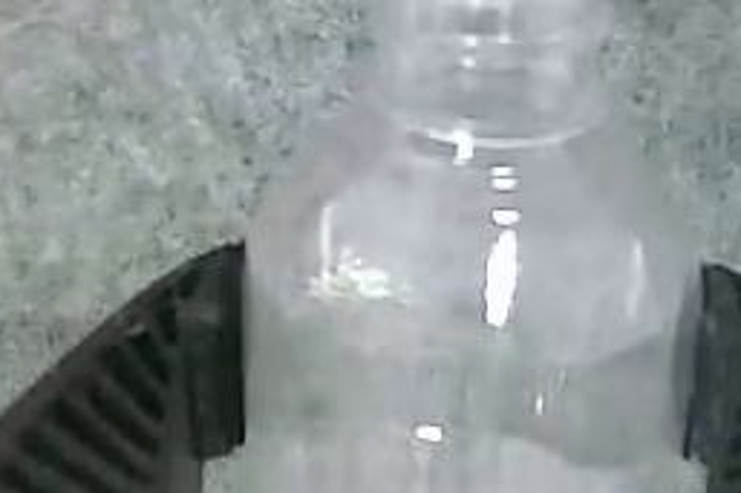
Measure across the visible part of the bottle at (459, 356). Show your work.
Physical size ≈ 4.3 cm
Edges: (248, 352), (678, 362)
Size in pixels = √((678 − 248)² + (362 − 352)²) = 430 px
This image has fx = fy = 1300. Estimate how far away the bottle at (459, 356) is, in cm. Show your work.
Distance = focal length × physical size ÷ size in pixels = 1300 × 4.3 ÷ 430 = 13.0 cm
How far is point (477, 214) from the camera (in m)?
0.130
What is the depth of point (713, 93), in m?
0.198
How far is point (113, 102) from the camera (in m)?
0.199
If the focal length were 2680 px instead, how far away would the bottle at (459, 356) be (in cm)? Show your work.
Distance = focal length × physical size ÷ size in pixels = 2680 × 4.3 ÷ 430 = 26.8 cm
